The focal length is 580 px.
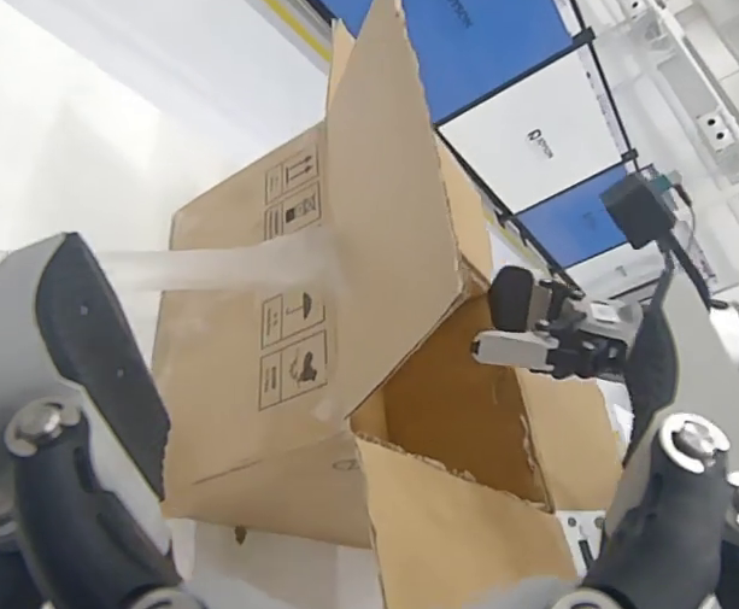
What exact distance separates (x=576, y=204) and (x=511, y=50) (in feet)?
5.960

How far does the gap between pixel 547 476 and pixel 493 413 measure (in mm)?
80

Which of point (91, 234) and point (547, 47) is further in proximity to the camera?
point (547, 47)

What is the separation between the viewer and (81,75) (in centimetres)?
44.3

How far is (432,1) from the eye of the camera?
258.4cm

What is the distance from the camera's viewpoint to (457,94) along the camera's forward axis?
317.1 cm

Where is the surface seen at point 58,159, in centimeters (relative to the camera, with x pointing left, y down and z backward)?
(22.1, -10.3, -39.9)

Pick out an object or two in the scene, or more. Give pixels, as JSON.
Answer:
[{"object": "box", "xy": [316, 338]}]

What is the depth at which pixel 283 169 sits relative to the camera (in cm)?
40.7

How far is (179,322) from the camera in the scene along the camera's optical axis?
0.404m

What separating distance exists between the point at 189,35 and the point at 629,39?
27.521 feet

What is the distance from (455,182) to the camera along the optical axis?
617 millimetres

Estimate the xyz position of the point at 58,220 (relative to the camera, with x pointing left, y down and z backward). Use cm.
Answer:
(21.1, -5.7, -38.4)

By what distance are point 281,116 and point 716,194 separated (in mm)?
7812

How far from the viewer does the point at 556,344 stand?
0.394m

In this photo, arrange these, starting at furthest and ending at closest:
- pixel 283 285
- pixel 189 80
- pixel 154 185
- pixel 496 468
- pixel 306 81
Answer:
pixel 306 81 → pixel 189 80 → pixel 496 468 → pixel 154 185 → pixel 283 285

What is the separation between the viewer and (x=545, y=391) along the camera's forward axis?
597 mm
